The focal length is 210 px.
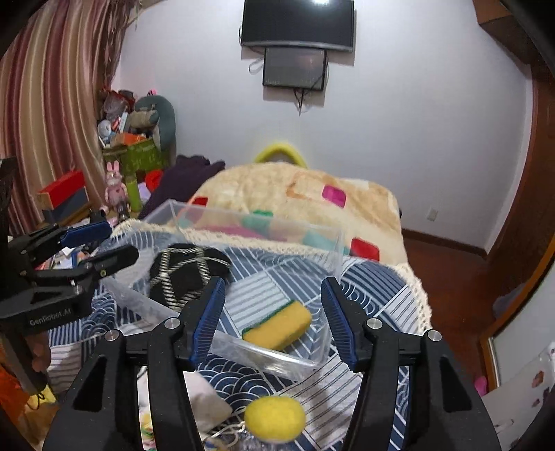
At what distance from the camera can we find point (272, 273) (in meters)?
0.28

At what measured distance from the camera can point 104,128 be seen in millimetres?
1266

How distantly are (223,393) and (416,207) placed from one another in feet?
5.71

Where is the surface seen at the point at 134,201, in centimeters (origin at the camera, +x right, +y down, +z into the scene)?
(-68.0, -14.7, 90.6)

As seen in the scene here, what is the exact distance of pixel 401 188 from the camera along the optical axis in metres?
1.36

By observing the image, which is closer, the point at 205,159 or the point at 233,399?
the point at 233,399

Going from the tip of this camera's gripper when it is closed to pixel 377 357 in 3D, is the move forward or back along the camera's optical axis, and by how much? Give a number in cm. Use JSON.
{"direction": "back", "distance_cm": 7.6}

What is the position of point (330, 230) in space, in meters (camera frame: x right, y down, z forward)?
(0.068, 0.000, 0.243)

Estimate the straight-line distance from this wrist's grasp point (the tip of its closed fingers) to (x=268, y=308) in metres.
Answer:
0.12

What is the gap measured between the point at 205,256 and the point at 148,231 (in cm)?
9.8

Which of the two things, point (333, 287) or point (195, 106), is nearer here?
point (333, 287)

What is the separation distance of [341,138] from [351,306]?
1.45m

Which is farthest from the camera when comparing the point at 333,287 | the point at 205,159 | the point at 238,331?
the point at 205,159

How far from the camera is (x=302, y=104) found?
1238 millimetres

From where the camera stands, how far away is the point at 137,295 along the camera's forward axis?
162mm

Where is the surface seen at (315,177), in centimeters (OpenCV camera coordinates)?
(16.0, -19.3, 75.4)

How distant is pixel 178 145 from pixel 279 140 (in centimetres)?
87.2

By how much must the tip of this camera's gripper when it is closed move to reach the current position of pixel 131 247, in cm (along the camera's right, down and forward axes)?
(-11.0, -2.3, 1.2)

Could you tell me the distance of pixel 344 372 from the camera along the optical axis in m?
0.16

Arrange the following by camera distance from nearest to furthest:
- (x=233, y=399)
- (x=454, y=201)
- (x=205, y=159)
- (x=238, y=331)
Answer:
(x=233, y=399) < (x=238, y=331) < (x=205, y=159) < (x=454, y=201)

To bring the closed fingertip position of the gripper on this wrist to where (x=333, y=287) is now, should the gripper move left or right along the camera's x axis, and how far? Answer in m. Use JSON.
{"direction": "right", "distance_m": 0.029}

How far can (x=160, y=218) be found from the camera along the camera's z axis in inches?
11.11

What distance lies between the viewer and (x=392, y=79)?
961mm

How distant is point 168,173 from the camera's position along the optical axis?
759mm

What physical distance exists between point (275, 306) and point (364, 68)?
1.47m

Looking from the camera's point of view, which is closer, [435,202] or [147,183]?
[147,183]

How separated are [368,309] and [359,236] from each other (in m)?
0.39
